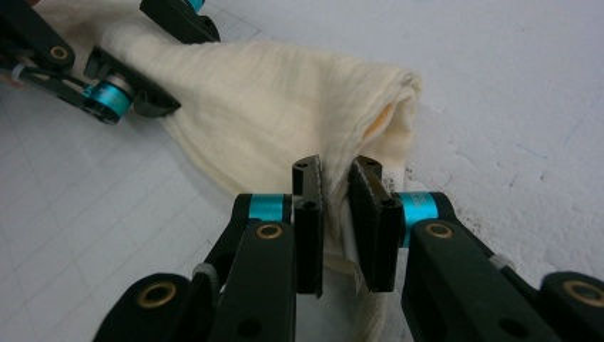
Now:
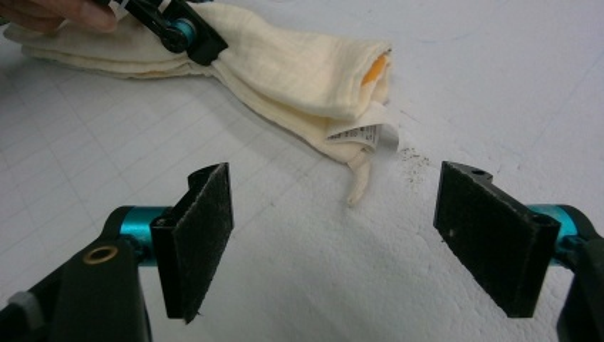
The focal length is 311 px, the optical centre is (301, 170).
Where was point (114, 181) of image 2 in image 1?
[40, 215]
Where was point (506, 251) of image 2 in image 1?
on the gripper
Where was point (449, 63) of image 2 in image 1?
[449, 26]
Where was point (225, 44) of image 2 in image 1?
moved
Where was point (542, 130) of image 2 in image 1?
[582, 116]
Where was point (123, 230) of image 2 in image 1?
on the gripper
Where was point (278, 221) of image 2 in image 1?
hidden
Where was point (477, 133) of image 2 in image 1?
[484, 126]
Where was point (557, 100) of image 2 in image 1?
out of view
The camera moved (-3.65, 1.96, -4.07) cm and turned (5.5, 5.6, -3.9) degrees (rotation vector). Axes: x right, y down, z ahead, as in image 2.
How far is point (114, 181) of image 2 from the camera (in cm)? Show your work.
In image 1: (40, 215)
Lens distortion: small
Corrected for the turn = (40, 215) rotated by (-5.5, -5.6, 3.9) degrees = (-26, 231)
Parallax in x = -26 - 114 = -140 px
Pixels from centre = -26 - 301 = -327 px
Depth = (focal length × move right - pixels from centre × move ahead) / parallax = (311 × (-3.65) - (-327) × (-4.07)) / (-140) = (-1135.15 - 1330.89) / (-140) = -2466.04 / (-140) = 17.6 cm
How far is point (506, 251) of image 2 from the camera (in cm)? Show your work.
In image 1: it moves with the camera, so can't triangulate
Depth by eye ≈ 7.2 cm
